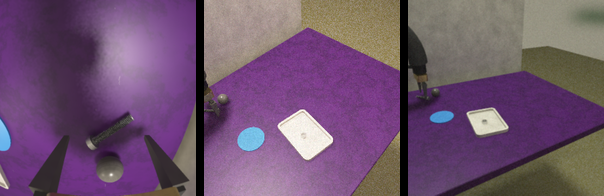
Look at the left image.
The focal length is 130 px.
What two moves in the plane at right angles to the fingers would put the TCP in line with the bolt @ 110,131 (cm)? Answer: Right: 0.3 centimeters, then up: 0.6 centimeters.
